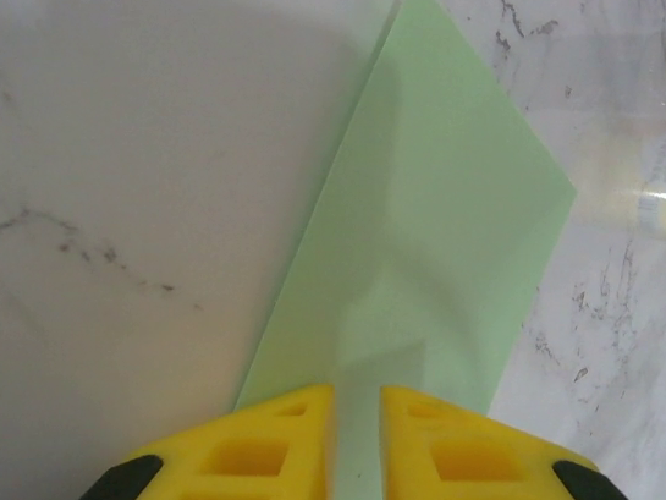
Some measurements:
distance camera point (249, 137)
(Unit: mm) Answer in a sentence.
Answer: In this image, the depth of point (249, 137) is roughly 70 mm.
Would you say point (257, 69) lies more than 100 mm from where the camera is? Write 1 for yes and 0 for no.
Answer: 0
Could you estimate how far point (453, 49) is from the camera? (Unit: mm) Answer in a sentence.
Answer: The picture puts point (453, 49) at a depth of 96 mm.
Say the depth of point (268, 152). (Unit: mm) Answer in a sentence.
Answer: Point (268, 152) has a depth from the camera of 73 mm.
